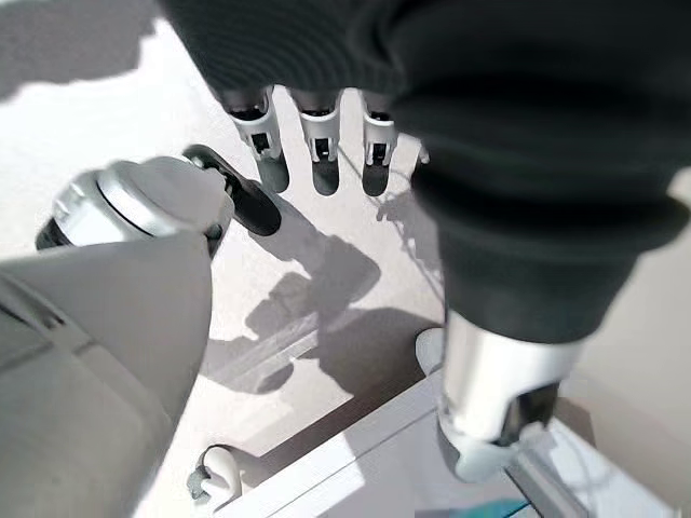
Q1. Estimate the camera's range to the spot at pixel column 605, row 460. (Unit: cm)
A1. 47.2 centimeters

Q2. Give me the range from the camera to the spot at pixel column 339, row 194. (Unit: cm)
A2. 65.2 centimeters

Q3. Can you estimate how far the spot at pixel column 431, row 398 is from the spot at pixel column 219, row 286 (cm)?
A3. 47.5 centimeters

Q4. The spot at pixel column 605, row 460 is how far from the spot at pixel column 339, row 194 (cm)?
A4. 59.6 centimeters

Q5. So is the spot at pixel column 219, row 286 further from the camera than 37 centimeters, would you say? Yes or no?
A5. yes

